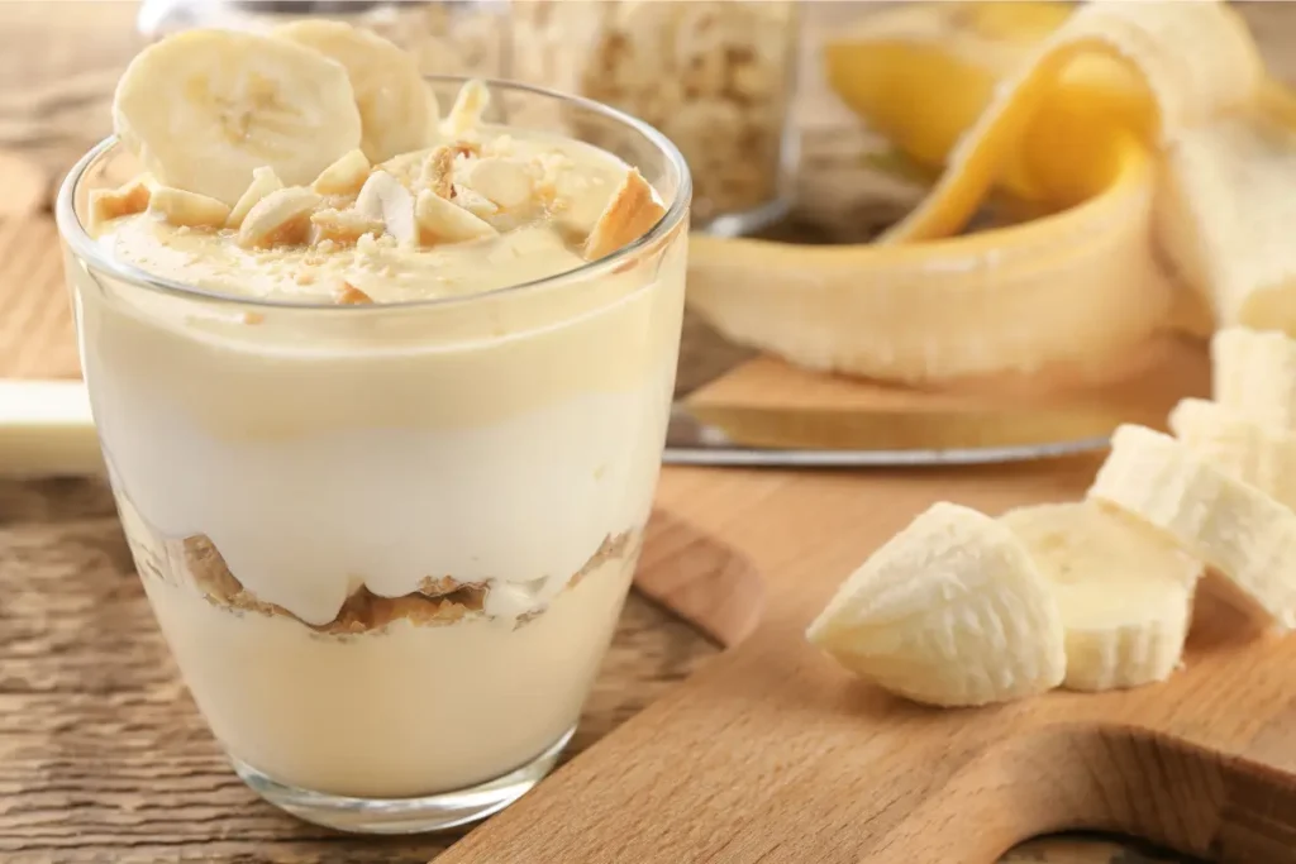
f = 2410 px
> How long does the banana slice on top at (234, 110) measure from end to end in centimetres?
3.4 cm
> Ignore everything else; how wide is the layered dessert at (375, 400) in centimetres?
7.8 cm
> Determine whether the banana slice at (948, 614) is wider than 1.8 cm.
Yes
